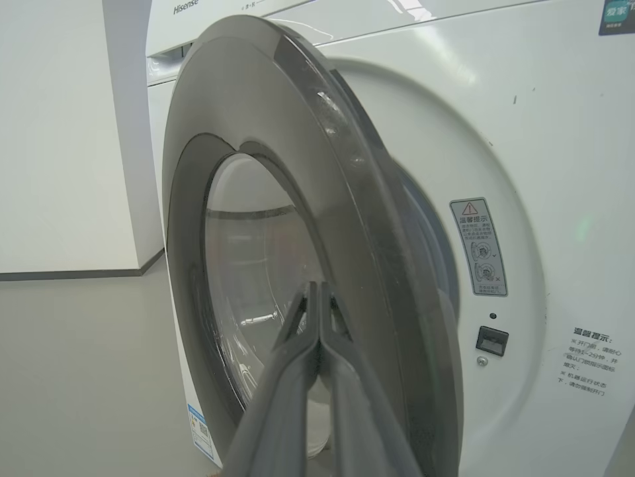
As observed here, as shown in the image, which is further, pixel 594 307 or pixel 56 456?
pixel 56 456

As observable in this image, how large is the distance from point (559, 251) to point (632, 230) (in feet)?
0.12

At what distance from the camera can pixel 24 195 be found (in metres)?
1.23

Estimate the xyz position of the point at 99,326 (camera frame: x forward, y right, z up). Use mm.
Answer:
(1047, -724, -294)

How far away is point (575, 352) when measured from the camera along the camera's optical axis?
0.21 meters

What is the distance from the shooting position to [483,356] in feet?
0.84

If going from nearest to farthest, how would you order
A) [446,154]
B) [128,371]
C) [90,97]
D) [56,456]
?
[446,154]
[56,456]
[128,371]
[90,97]

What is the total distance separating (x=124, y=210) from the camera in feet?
4.43

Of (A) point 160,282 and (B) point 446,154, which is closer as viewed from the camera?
(B) point 446,154

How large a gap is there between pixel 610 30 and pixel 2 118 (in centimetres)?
165.7

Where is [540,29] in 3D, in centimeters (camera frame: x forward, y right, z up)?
(18.9, 13.1, 12.3)

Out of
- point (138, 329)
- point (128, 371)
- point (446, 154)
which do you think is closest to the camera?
point (446, 154)

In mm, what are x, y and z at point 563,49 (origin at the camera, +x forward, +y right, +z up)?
(184, 141, 108)

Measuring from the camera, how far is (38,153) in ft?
3.89

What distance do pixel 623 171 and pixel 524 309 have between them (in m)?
0.10

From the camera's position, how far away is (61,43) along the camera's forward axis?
1.12 meters

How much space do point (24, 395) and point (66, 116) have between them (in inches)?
38.60

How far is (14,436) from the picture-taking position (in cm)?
62.7

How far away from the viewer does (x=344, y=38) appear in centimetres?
25.8

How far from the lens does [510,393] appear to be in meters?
0.25

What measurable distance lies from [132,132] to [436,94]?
147.7cm

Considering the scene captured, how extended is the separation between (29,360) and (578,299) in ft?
3.96
